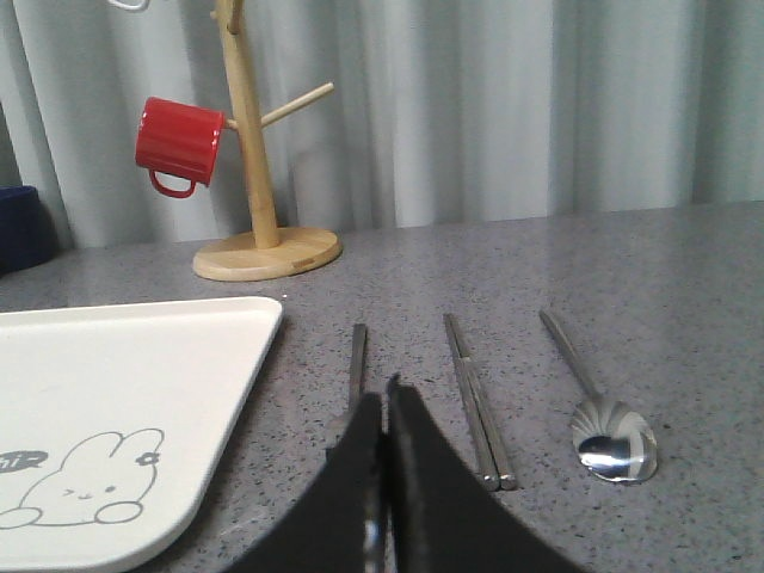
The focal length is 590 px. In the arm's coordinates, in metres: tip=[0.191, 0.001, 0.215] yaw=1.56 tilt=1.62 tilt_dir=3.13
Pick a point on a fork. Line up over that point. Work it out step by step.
Fork: at (357, 359)
Going straight down, the gripper lands: below the image
Offset right in the image ≈ -0.031 m
Offset up in the image ≈ 0.241 m
Image right, in the arm's axes = (cos(yaw), sin(yaw)) = (cos(1.56), sin(1.56)) = (0.011, 1.000)
Image up, in the arm's axes = (-sin(yaw), cos(yaw)) = (-1.000, 0.011)
Move = offset right × image right + offset up × image up = -0.031 × (0.011, 1.000) + 0.241 × (-1.000, 0.011) = (-0.241, -0.028) m
New position = tip + move = (0.191, 0.001) + (-0.241, -0.028) = (-0.050, -0.027) m
Distance to move = √((-0.241)² + (-0.028)²) = 0.243 m
Lined up already (within 0.02 m)? 0.243 ≥ 0.02, so no
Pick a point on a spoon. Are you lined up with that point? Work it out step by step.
Spoon: at (592, 405)
Going straight down, the gripper lands: below the image
Offset right in the image ≈ 0.096 m
Offset up in the image ≈ 0.173 m
Image right, in the arm's axes = (cos(yaw), sin(yaw)) = (cos(1.56), sin(1.56)) = (0.011, 1.000)
Image up, in the arm's axes = (-sin(yaw), cos(yaw)) = (-1.000, 0.011)
Move = offset right × image right + offset up × image up = 0.096 × (0.011, 1.000) + 0.173 × (-1.000, 0.011) = (-0.172, 0.098) m
New position = tip + move = (0.191, 0.001) + (-0.172, 0.098) = (0.019, 0.099) m
Distance to move = √((-0.172)² + 0.098²) = 0.198 m
Lined up (within 0.02 m)? 0.198 ≥ 0.02, so no
